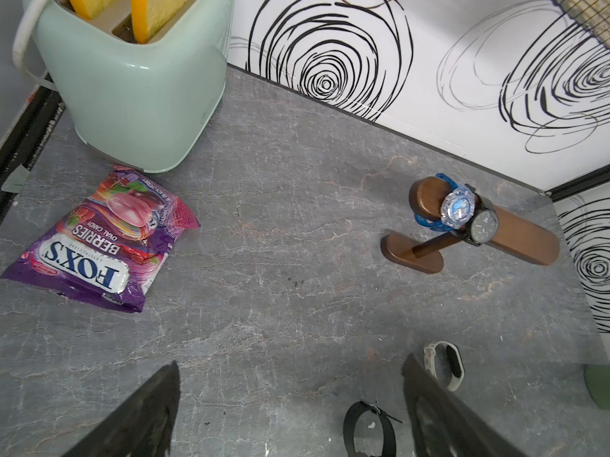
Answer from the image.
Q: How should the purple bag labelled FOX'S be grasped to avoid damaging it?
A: Gently, without squeezing or tearing it.
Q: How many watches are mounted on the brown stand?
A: Two watches.
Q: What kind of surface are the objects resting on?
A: A grey, marble-patterned surface.
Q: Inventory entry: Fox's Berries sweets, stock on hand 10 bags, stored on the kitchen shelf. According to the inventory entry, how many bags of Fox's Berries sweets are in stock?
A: The inventory entry lists 10 bags in stock.
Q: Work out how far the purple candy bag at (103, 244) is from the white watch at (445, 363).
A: It comes to 508 mm.
